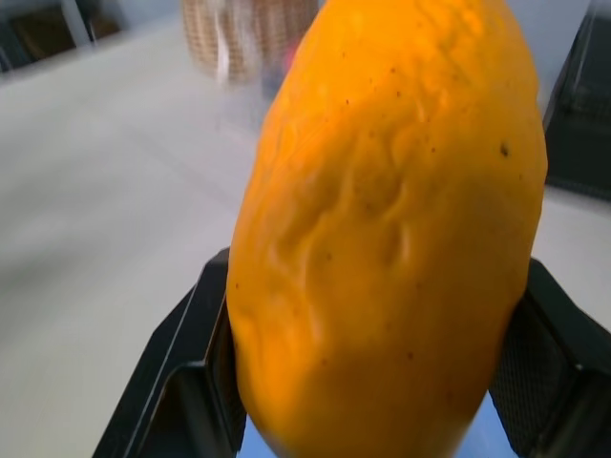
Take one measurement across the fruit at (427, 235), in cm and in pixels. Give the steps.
Physical span: about 4.8 cm
Endpoints: (245, 198), (529, 256)
Span in pixels = sqrt((529 - 245)^2 + (256 - 198)^2) = 290 px
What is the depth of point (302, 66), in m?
0.065
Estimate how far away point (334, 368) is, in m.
0.052
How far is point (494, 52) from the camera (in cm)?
6.0
